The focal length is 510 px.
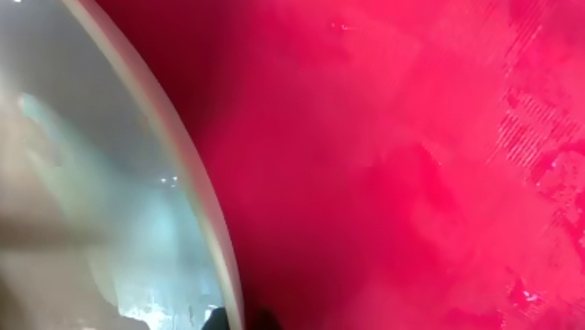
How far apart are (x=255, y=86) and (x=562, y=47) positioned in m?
0.05

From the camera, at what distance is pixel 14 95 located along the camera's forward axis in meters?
0.09

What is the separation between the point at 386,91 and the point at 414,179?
0.02 m

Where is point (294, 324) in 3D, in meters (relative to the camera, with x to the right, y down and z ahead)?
(0.000, 0.031, 0.100)

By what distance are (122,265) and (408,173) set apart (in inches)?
2.29

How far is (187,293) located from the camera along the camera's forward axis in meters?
0.10

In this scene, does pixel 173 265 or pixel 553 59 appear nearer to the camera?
pixel 553 59

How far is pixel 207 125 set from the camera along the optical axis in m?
0.09

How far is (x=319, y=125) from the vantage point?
8.7 centimetres

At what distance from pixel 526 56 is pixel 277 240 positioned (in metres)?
0.05

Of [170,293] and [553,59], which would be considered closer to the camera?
[553,59]

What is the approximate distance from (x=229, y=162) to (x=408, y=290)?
0.129 feet

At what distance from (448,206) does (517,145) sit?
0.01 m

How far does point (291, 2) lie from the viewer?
82mm

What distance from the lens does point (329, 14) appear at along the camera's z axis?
0.08 metres

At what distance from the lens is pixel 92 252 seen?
100 millimetres

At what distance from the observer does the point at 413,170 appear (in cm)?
8.6

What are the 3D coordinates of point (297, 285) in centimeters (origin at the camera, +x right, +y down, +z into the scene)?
(0.1, 2.3, 9.8)

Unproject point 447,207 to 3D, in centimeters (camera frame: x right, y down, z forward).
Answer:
(2.5, 0.7, 8.7)

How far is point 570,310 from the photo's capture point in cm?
8.7
